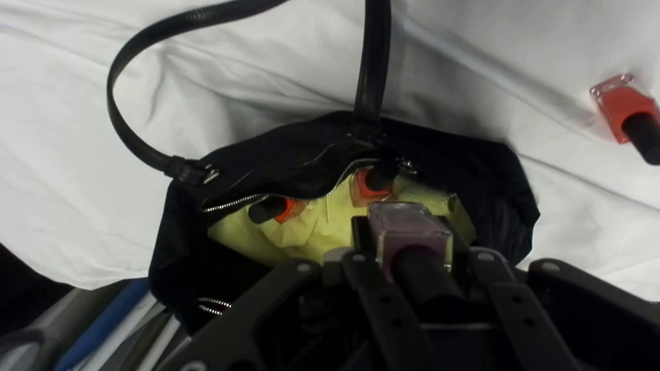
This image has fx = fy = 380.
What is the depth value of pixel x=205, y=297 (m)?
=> Roughly 0.284 meters from the viewpoint.
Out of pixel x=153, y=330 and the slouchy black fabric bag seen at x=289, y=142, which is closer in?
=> Going with the slouchy black fabric bag seen at x=289, y=142.
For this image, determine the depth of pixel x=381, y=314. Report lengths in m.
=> Roughly 0.091 meters.
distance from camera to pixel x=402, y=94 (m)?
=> Pixel x=402, y=94 sits about 0.314 meters away.
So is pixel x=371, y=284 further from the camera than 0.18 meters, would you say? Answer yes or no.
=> No
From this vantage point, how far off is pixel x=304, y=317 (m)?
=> Estimated at 0.117 meters.
